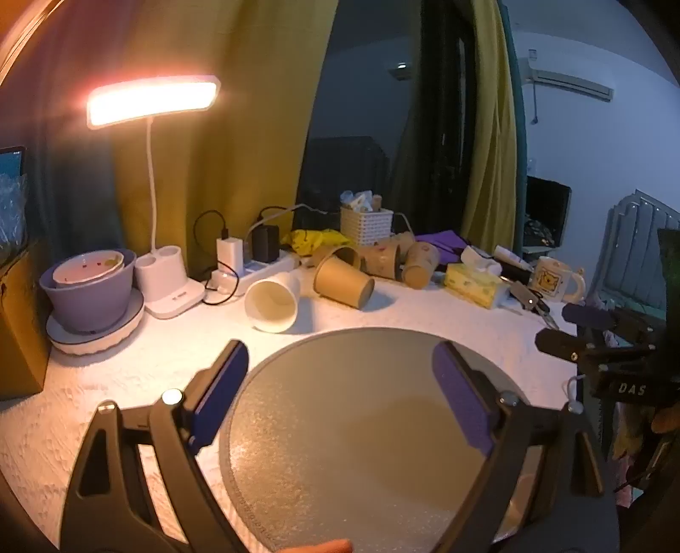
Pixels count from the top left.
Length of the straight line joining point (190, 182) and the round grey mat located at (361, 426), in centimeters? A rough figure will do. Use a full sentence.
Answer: The round grey mat located at (361, 426) lies at a distance from point (190, 182) of about 41 cm.
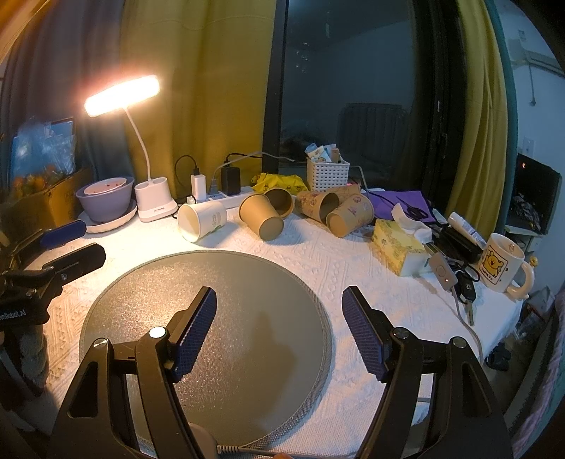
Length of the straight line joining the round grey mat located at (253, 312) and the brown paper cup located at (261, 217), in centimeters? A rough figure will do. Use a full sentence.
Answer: The brown paper cup located at (261, 217) lies at a distance from the round grey mat located at (253, 312) of about 18 cm.
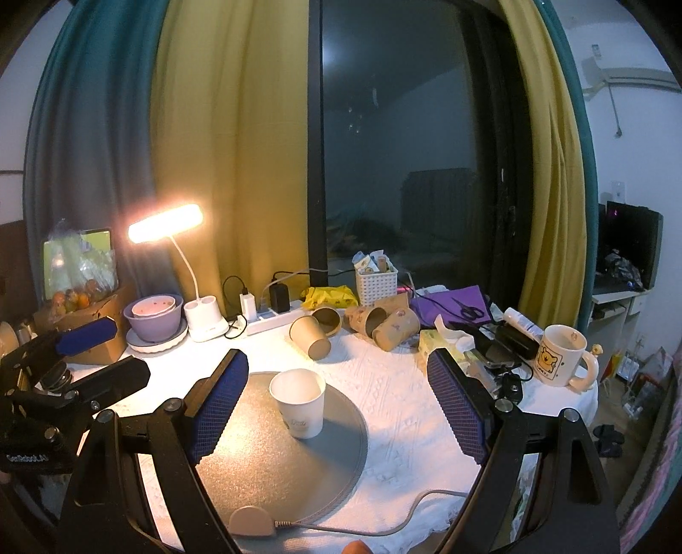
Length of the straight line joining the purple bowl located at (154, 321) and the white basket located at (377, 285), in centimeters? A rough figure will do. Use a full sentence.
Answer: The white basket located at (377, 285) lies at a distance from the purple bowl located at (154, 321) of about 54 cm.
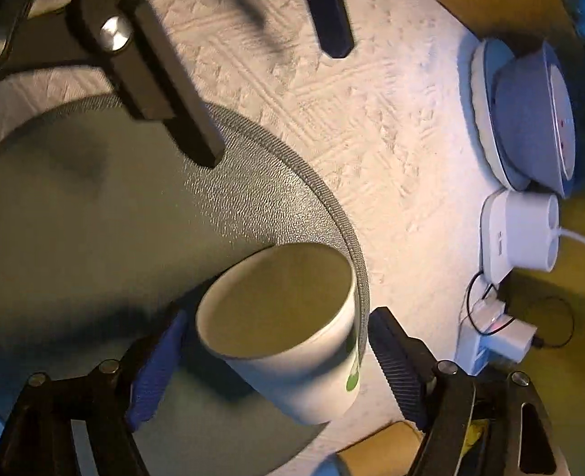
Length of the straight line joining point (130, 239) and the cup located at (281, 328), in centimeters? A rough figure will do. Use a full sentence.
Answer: The cup located at (281, 328) lies at a distance from point (130, 239) of about 8 cm.
